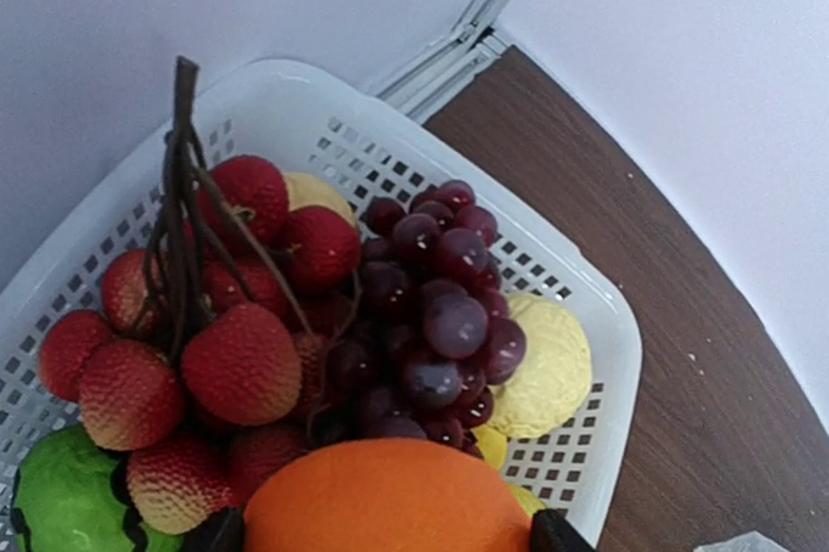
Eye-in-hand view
Query: Of the orange near (390, 526) and the red fruit near (81, 330), how many sit further right in the photo than the red fruit near (81, 330): none or one?
Result: One.
Query: In a depth map coloured red for near and blue for far, would the orange near (390, 526) be bluer than the red fruit near (81, 330)?
Result: No.
Query: If you cut the photo vertically between the orange near (390, 526) and the red fruit near (81, 330), would the red fruit near (81, 330) be on the left-hand piece?
Result: Yes.
